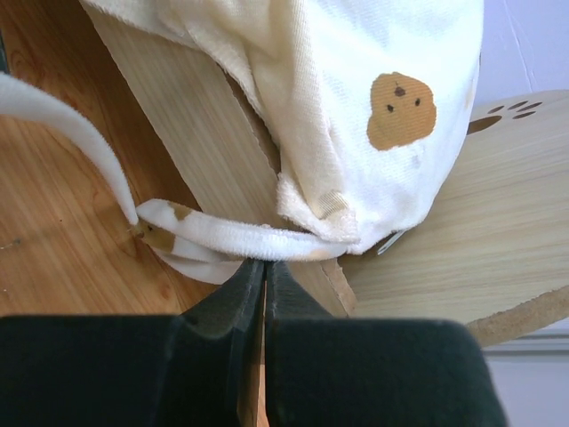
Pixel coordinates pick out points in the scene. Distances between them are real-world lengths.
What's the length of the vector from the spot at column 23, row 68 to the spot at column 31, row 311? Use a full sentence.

Measured point to point, the spot at column 23, row 68 and the spot at column 31, row 311 are 13.2 centimetres apart.

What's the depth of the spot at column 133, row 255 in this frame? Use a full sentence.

By my estimate, the spot at column 133, row 255 is 21.3 centimetres from the camera.

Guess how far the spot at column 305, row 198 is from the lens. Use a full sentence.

From the lens, the spot at column 305, row 198 is about 13.5 centimetres away.

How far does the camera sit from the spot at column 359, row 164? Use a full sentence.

The distance from the camera to the spot at column 359, row 164 comes out to 14.2 centimetres.

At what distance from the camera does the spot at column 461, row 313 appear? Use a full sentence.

Measured from the camera, the spot at column 461, row 313 is 12.9 centimetres away.

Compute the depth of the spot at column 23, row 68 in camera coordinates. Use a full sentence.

The photo places the spot at column 23, row 68 at a depth of 18.9 centimetres.

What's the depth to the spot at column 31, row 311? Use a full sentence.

The spot at column 31, row 311 has a depth from the camera of 16.4 centimetres.

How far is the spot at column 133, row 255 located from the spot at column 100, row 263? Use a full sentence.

The spot at column 100, row 263 lies at a distance from the spot at column 133, row 255 of about 2.1 centimetres.

